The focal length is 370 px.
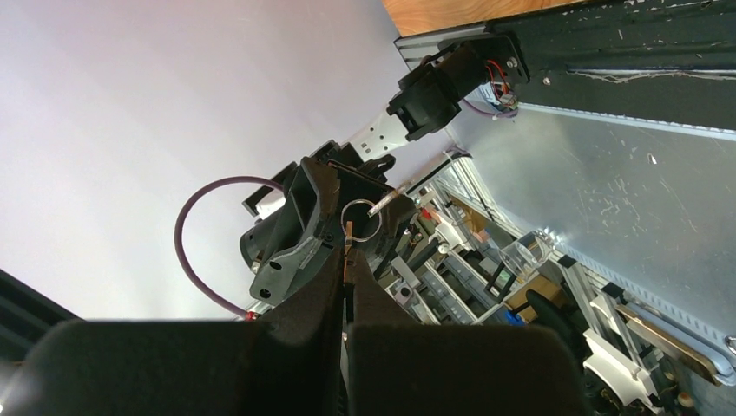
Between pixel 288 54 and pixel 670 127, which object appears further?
pixel 288 54

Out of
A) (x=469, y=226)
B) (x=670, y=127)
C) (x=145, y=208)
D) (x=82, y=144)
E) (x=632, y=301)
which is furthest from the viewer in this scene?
(x=469, y=226)

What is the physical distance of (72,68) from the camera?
2.206ft

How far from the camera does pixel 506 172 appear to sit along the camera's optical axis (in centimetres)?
76.4

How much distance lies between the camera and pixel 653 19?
0.290 meters

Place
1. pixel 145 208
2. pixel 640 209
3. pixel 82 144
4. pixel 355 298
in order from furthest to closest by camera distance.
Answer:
pixel 145 208
pixel 82 144
pixel 640 209
pixel 355 298

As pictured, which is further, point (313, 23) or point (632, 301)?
point (313, 23)

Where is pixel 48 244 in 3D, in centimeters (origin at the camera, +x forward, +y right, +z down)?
(76.2, -65.4, 8.1)

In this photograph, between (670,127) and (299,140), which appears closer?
(670,127)

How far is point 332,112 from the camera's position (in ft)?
2.709

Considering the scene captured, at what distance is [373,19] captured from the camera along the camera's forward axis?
780 millimetres

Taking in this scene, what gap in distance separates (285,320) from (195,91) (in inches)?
30.63

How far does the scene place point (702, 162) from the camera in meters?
0.339

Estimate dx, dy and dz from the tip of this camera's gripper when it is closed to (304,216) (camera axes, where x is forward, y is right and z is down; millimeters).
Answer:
(79, -31, -13)

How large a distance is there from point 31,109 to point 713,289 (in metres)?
1.093

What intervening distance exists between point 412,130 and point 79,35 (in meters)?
0.626

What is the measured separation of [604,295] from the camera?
69.1cm

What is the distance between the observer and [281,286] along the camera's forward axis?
0.244 m

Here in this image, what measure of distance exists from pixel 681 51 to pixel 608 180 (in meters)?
0.220

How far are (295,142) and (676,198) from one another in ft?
2.177

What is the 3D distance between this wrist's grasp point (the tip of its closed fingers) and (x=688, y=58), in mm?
322

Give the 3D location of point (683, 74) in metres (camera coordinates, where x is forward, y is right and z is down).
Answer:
(0.298, 0.257, -0.106)

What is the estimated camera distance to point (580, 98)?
421 millimetres

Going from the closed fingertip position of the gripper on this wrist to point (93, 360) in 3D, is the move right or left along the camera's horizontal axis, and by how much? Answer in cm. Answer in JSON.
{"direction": "left", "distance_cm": 1.7}

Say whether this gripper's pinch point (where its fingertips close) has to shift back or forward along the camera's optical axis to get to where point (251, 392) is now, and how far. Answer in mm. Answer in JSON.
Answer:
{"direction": "back", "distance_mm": 115}

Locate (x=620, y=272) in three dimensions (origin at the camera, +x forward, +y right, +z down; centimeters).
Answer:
(62.6, 43.3, 11.3)

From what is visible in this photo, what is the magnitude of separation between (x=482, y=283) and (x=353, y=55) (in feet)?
12.767
